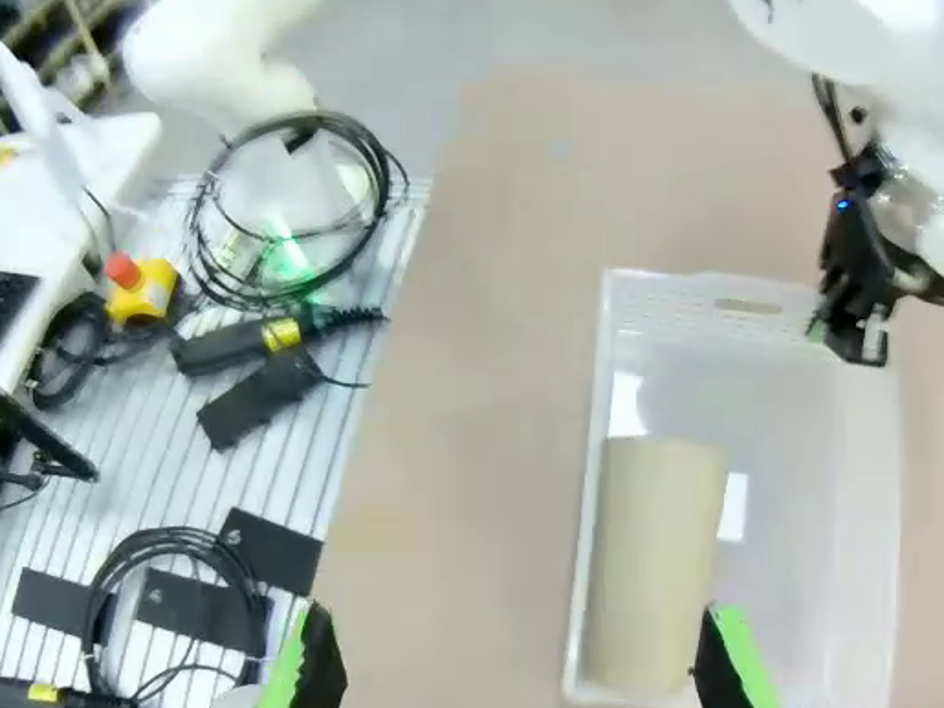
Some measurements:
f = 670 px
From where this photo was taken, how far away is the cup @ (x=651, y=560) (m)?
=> The camera is 0.389m from the cup @ (x=651, y=560).
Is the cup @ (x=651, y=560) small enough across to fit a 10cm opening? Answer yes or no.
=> yes
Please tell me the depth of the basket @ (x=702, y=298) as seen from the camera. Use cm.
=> Depth: 44.7cm.
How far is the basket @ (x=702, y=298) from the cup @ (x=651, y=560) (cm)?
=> Straight line: 18.6cm.
